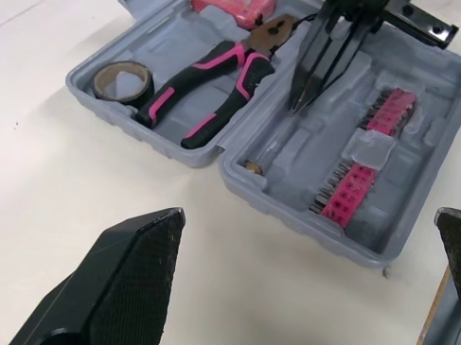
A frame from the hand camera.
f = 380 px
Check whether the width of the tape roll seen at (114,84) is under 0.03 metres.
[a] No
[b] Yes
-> [a] No
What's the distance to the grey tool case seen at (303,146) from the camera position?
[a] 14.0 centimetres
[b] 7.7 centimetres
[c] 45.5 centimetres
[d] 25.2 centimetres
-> [d] 25.2 centimetres
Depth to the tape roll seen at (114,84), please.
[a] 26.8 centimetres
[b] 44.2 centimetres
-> [a] 26.8 centimetres
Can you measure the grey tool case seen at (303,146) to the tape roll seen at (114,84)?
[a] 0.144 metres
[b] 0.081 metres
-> [a] 0.144 metres
